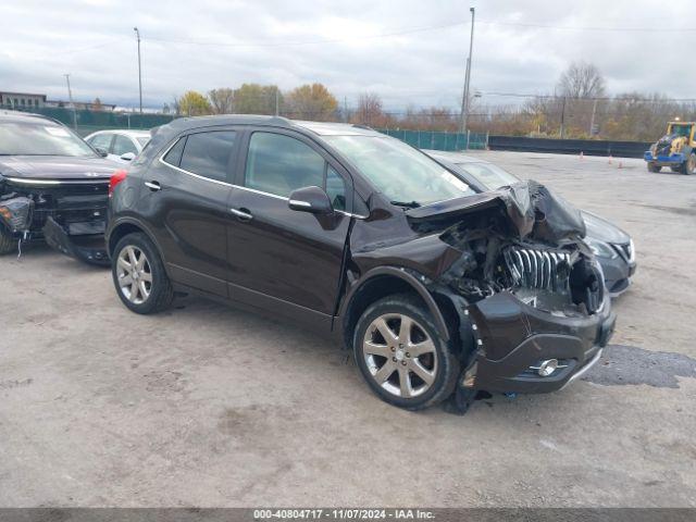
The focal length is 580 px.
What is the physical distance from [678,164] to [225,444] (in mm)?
30698

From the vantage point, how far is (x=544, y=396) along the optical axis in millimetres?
4031

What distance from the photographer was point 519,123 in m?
61.2

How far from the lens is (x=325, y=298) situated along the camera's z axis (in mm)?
4023

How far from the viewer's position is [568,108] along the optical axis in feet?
226

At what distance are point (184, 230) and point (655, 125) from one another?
63084mm

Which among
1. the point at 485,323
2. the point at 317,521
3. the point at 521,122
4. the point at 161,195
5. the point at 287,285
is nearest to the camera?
the point at 317,521

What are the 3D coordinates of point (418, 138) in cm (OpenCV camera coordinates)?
(559, -975, 4628)

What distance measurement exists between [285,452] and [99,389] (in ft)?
4.93

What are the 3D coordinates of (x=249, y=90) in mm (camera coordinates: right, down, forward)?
(-10539, -18225, 62156)

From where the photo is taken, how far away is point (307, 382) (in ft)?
13.6

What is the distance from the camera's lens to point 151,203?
16.7ft

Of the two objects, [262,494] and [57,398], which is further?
[57,398]

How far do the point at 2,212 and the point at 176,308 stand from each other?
116 inches

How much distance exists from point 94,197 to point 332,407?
4.77 m

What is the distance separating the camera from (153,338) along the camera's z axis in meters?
4.84

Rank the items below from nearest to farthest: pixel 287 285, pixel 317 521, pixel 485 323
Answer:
pixel 317 521
pixel 485 323
pixel 287 285

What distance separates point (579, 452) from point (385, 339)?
1.31 meters

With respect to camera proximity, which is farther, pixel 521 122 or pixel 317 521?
pixel 521 122

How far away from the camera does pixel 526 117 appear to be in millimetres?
63469

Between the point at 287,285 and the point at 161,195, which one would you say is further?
the point at 161,195

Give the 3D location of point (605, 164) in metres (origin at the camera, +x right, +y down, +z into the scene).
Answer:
(15.55, -5.82, 35.09)

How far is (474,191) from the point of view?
475 centimetres
